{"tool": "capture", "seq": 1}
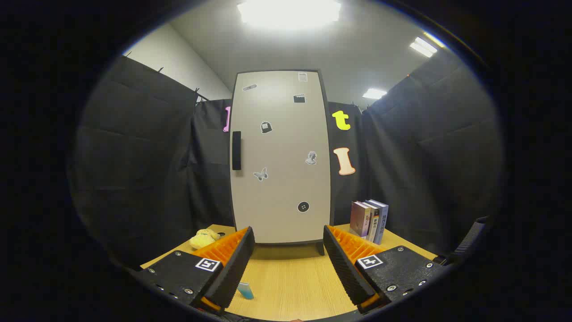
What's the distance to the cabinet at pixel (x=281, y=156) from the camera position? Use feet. 1.7 ft
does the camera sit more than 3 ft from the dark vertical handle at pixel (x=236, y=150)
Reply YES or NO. NO
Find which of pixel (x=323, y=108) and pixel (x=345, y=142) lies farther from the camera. pixel (x=345, y=142)
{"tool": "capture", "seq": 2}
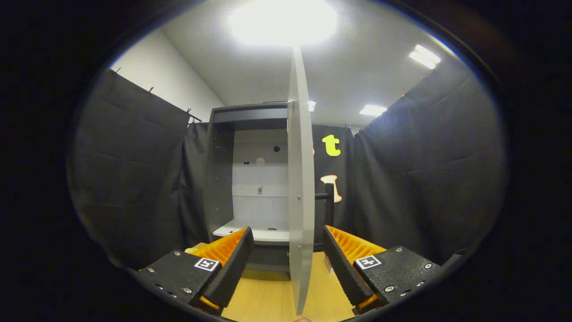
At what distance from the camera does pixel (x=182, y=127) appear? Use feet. 3.6 ft
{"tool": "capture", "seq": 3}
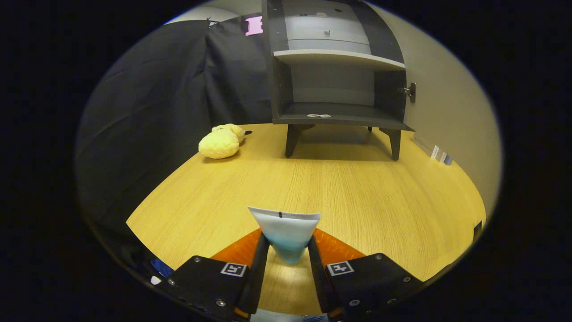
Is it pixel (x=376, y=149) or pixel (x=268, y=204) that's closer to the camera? pixel (x=268, y=204)
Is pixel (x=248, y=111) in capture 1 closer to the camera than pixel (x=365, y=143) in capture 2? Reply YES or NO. YES
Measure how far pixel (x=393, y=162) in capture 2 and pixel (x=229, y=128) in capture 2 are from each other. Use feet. 3.6 ft
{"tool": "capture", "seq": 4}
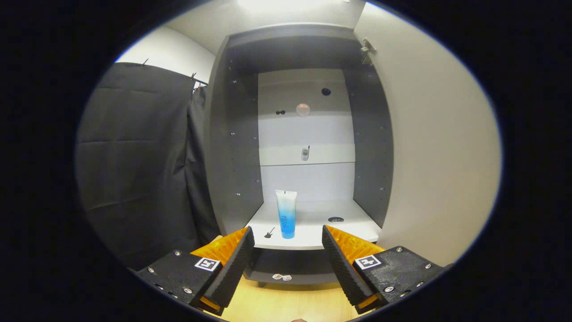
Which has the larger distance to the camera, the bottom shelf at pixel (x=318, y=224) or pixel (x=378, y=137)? the bottom shelf at pixel (x=318, y=224)
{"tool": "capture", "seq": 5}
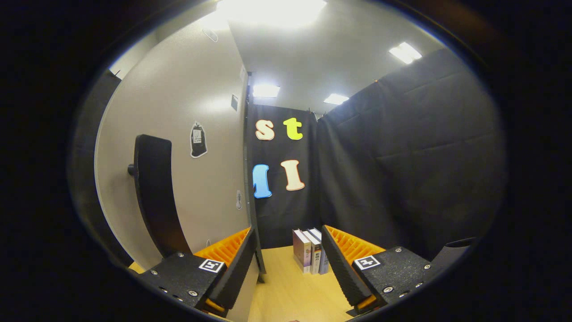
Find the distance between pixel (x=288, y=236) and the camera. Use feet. 3.7 ft
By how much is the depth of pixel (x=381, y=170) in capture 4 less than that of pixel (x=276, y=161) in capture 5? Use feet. 3.3 ft
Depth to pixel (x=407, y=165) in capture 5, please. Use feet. 1.8 ft
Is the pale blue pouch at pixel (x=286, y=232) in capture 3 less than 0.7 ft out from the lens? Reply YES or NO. YES
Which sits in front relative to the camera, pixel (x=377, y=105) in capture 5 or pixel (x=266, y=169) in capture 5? pixel (x=377, y=105) in capture 5
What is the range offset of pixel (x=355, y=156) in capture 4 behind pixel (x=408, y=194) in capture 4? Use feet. 1.0 ft
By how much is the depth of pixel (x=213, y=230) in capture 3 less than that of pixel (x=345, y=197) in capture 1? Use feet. 3.5 ft
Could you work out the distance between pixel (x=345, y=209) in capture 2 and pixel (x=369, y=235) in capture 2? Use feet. 1.3 ft
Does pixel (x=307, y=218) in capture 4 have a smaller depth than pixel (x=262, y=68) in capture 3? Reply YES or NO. YES
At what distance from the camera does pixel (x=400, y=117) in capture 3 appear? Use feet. 0.9 ft
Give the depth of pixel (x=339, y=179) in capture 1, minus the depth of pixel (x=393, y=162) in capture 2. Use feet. 1.3 ft
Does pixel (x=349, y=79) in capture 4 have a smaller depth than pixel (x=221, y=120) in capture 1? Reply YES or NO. YES
